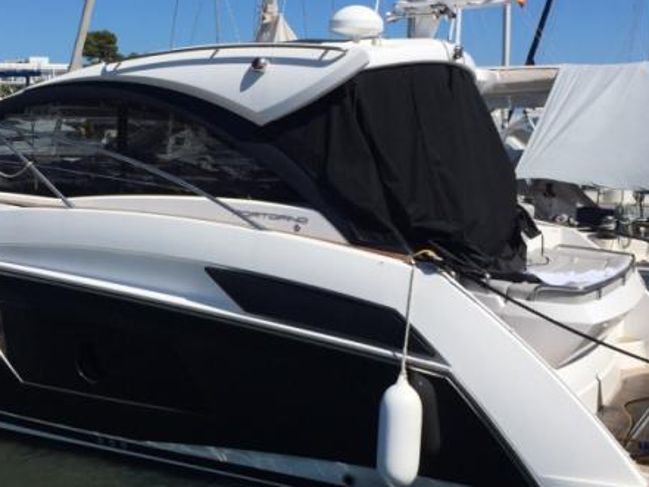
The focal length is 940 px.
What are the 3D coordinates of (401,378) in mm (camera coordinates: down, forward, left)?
(571, 4054, -318)

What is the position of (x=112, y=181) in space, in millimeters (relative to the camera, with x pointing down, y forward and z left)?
(-332, 4988, 1139)

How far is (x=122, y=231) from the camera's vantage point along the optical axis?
4.65 m

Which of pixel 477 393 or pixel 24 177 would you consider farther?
pixel 24 177

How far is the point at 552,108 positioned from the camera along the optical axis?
804cm

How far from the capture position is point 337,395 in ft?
14.4

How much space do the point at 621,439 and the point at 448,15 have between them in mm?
3190

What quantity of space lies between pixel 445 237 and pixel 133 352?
165 cm

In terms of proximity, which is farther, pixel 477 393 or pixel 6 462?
pixel 6 462

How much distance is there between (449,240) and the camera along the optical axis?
176 inches

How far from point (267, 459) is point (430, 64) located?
217 cm

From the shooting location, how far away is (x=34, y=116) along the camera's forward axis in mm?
5243

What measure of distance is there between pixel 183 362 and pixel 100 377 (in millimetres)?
576

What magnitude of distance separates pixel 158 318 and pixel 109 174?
0.93 m

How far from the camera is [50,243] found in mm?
4794

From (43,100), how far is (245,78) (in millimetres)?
1271

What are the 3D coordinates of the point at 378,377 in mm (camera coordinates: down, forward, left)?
(598, 4286, -239)

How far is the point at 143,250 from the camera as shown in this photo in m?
4.59

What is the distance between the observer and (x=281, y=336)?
4374 mm

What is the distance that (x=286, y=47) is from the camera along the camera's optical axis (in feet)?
15.9
